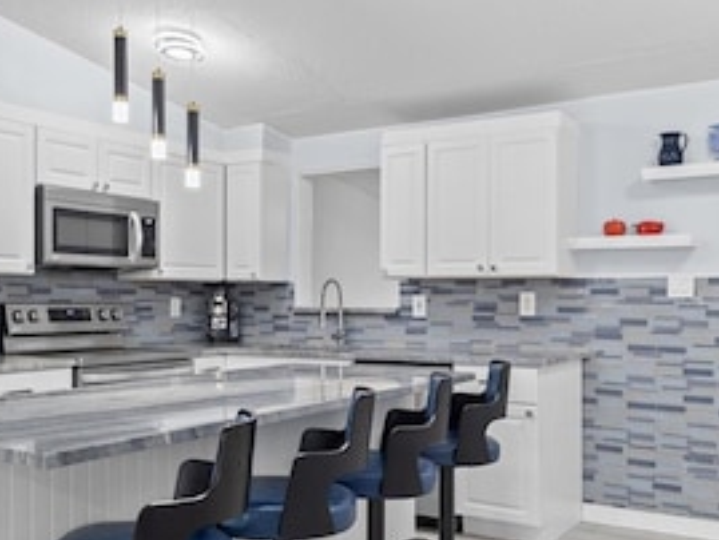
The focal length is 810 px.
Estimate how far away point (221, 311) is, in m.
5.598
